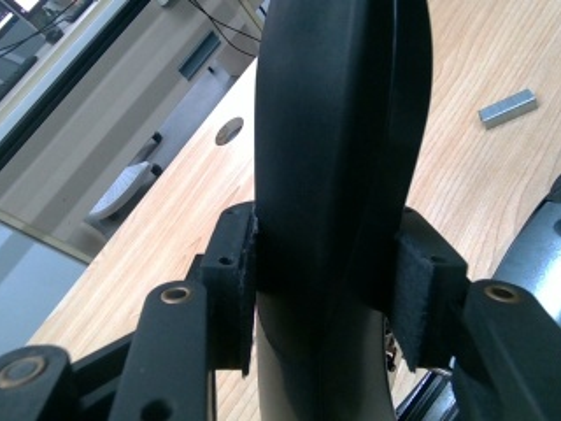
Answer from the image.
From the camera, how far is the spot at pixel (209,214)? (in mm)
The depth is 433 mm.
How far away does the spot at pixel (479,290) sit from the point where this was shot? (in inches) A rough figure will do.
That's 3 in.
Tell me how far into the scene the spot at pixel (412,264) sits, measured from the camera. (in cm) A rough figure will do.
Maybe 8 cm.
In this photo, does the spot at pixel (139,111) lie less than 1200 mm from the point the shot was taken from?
No.
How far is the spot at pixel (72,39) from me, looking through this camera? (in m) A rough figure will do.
About 1.18 m.
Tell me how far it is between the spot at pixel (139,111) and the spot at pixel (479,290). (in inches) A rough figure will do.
approx 61 in
